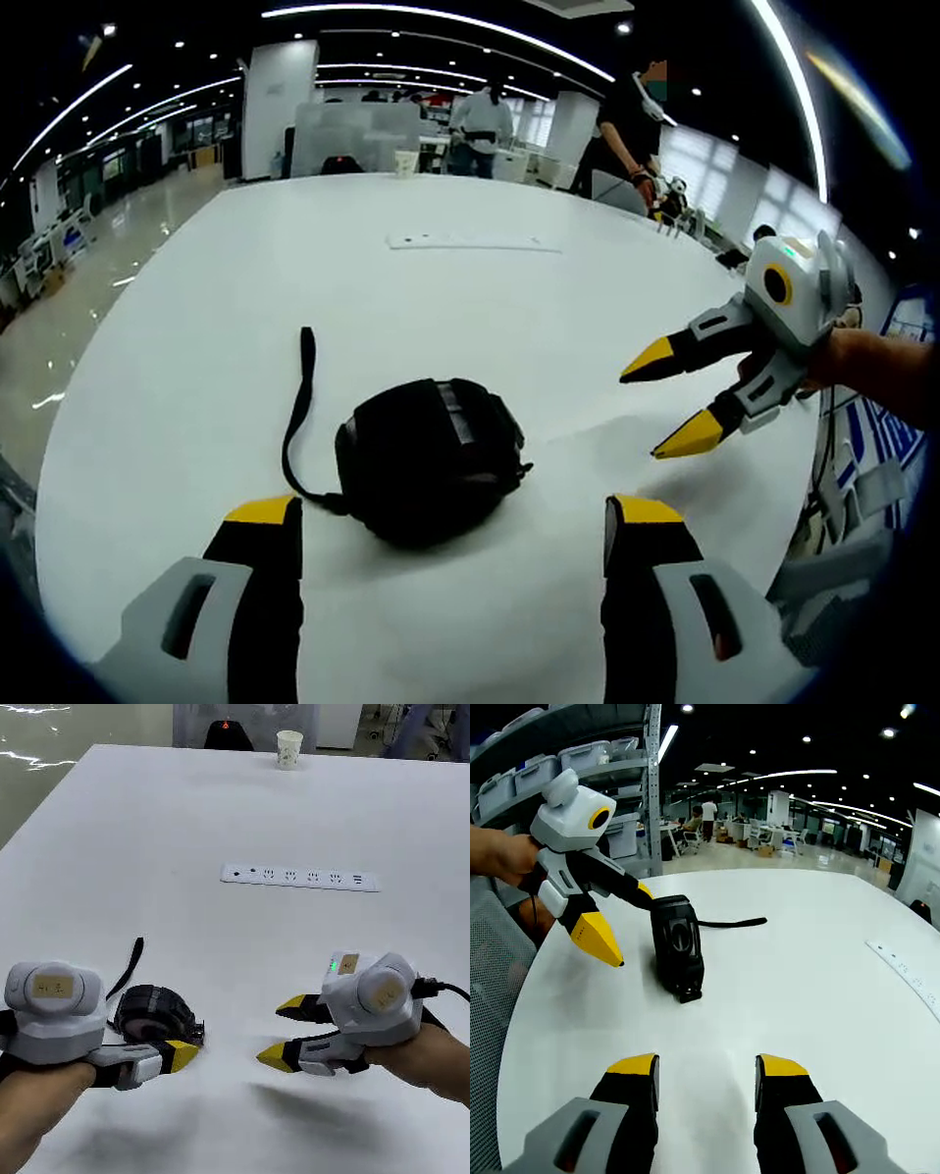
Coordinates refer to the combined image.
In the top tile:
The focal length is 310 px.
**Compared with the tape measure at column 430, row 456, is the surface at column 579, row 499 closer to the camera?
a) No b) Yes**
a) No

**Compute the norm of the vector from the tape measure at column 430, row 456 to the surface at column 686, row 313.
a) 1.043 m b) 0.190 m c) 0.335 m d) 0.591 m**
d) 0.591 m

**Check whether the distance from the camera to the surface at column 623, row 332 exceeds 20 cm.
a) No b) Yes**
b) Yes

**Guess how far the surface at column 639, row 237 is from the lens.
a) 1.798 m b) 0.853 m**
b) 0.853 m

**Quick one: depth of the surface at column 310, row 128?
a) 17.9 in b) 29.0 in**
b) 29.0 in

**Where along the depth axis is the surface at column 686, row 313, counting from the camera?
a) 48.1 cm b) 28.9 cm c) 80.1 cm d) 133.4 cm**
a) 48.1 cm

